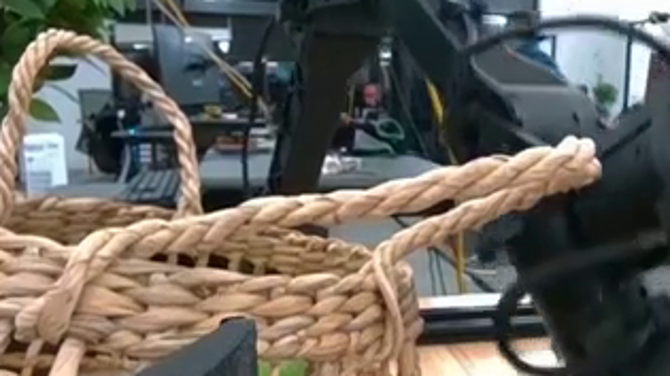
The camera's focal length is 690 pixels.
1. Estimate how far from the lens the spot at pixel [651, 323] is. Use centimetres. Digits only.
28
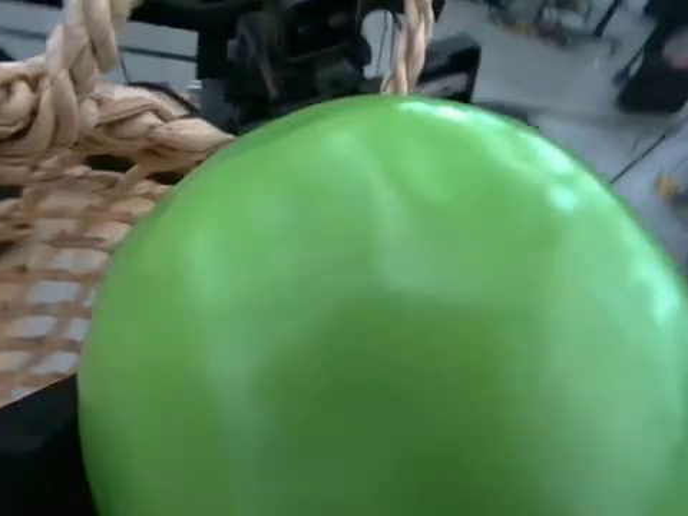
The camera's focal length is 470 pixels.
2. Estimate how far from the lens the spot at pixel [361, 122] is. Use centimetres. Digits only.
6
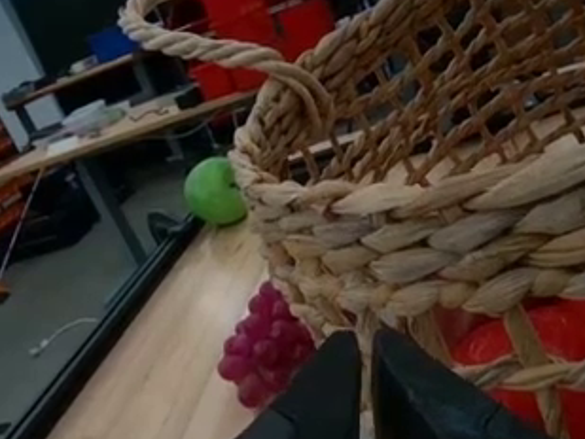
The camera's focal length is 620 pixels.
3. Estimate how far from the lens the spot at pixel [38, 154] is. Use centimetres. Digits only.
299
